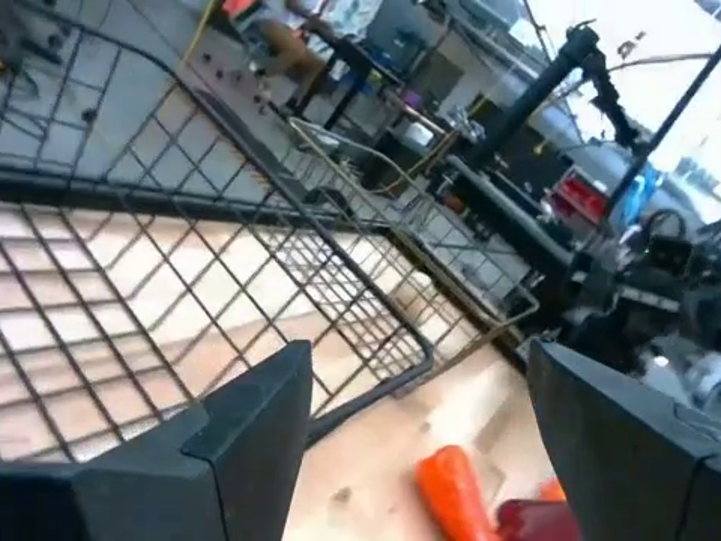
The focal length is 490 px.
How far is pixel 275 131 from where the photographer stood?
14.182 ft

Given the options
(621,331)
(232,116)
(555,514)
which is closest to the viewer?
(555,514)

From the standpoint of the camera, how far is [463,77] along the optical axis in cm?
433.0

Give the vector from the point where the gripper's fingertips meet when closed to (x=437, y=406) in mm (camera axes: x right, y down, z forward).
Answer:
(63, 115, 370)

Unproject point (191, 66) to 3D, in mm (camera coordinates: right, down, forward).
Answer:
(-1431, -1728, 4178)

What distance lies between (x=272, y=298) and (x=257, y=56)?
5055 mm

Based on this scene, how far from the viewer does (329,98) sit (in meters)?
4.819

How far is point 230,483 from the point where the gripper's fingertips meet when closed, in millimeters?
56

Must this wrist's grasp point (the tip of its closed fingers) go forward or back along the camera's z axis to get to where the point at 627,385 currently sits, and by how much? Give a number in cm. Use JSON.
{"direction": "back", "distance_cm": 3.0}

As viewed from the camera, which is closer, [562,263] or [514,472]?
[514,472]

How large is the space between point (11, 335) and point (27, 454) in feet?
0.232

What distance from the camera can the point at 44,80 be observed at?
2.398 metres

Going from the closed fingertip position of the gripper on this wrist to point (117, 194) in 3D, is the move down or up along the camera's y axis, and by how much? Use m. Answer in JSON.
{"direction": "up", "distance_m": 0.080}

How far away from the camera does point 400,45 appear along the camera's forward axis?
4341 mm

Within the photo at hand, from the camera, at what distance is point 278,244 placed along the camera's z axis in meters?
0.534

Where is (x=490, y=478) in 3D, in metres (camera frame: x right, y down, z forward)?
(0.118, 0.189, 0.434)

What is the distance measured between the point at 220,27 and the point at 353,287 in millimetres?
5601

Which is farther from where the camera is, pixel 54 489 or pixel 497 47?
pixel 497 47

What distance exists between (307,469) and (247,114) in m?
4.167

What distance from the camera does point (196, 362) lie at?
32.2 cm

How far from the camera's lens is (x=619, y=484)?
0.232 feet

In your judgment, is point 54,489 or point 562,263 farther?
point 562,263

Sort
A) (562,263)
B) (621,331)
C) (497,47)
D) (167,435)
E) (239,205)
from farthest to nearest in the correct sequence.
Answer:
1. (497,47)
2. (562,263)
3. (621,331)
4. (239,205)
5. (167,435)

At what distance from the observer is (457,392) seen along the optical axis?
531 millimetres

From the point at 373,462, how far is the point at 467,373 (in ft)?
0.874

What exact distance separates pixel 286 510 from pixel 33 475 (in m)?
0.060

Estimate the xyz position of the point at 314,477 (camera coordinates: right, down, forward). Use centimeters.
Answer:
(-2.9, 13.1, 30.7)
